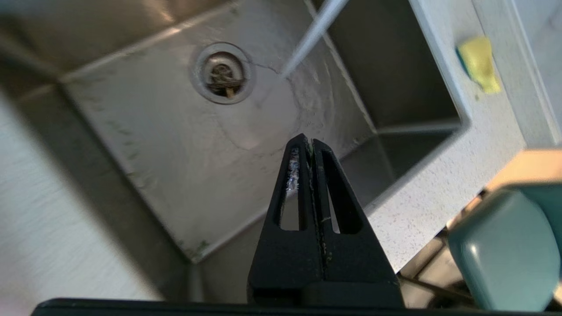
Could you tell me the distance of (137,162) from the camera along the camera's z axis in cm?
50.4

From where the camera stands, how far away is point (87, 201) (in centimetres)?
29.2

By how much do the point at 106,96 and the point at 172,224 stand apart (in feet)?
0.83

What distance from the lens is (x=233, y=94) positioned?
568mm

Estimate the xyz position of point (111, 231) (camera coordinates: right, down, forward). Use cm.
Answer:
(-17.9, 7.8, 30.1)

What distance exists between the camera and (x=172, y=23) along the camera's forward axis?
1.762ft

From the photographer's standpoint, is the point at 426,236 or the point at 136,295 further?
the point at 426,236

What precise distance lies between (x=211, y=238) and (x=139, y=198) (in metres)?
0.14

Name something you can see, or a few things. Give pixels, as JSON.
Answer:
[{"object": "sink", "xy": [184, 145]}]

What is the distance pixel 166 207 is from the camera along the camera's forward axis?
1.676 feet

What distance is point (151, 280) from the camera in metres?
0.31

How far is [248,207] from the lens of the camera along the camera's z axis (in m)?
0.56

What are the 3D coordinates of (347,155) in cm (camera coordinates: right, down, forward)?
(14.3, -0.5, 61.2)

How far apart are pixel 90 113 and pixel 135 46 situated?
0.15 metres

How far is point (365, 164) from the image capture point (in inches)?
20.73

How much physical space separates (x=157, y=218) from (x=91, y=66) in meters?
0.29
